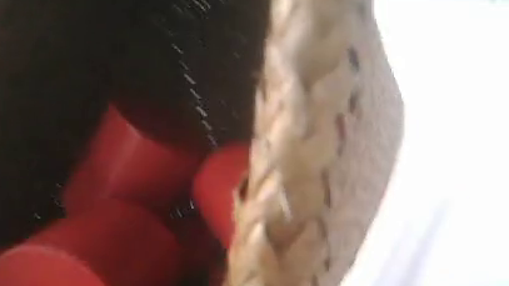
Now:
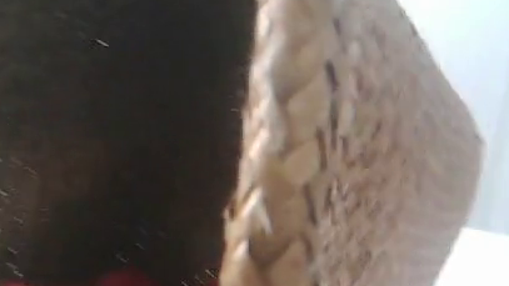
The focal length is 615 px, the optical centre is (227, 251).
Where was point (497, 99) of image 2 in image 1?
out of view
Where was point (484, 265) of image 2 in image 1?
[468, 53]
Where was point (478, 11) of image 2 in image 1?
out of view
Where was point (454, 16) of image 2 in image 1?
out of view
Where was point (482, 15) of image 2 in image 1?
out of view
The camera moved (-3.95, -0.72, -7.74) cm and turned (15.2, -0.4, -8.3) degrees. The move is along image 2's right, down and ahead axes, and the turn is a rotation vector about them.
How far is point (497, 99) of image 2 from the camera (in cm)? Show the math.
In image 1: out of view, so can't triangulate
Depth: about 74.8 cm
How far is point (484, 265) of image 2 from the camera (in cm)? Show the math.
In image 1: (468, 53)
Lens distortion: small
Without the rotation = (468, 53) rotated by (-15.2, 0.4, 8.3) degrees = (477, 257)
Shift in y = 257 - 265 = -8 px, too small to triangulate
Depth: about 64.5 cm
